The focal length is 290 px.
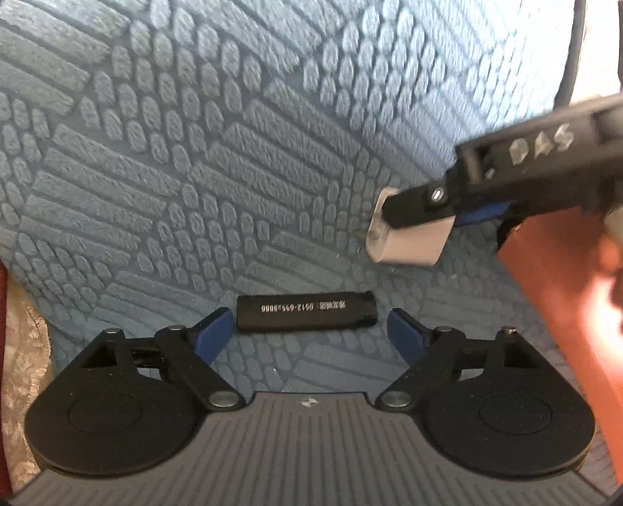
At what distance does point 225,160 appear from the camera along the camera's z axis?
3.93 inches

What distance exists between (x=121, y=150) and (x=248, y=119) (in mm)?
45

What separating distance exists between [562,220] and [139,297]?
27.1cm

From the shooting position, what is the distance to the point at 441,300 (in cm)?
16.6

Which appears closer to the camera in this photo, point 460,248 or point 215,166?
point 215,166

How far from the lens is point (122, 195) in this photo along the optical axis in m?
0.088

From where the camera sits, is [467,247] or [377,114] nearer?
[377,114]

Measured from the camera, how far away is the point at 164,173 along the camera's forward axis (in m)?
0.091

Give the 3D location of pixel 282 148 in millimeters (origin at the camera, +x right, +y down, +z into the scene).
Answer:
(-12, -38, 107)

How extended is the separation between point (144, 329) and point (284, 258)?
8.1 centimetres

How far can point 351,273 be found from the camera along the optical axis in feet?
0.527

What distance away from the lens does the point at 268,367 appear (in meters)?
0.132

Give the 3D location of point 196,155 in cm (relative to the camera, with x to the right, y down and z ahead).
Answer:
(-4.1, -3.3, 9.3)

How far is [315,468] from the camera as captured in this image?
42 millimetres

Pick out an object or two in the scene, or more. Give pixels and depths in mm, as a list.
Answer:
- blue textured mat [194, 175]: 98 mm
- charger block [409, 241]: 146 mm
- black lighter [306, 311]: 143 mm

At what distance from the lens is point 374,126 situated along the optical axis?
0.380 feet

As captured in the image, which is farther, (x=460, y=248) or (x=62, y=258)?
(x=460, y=248)
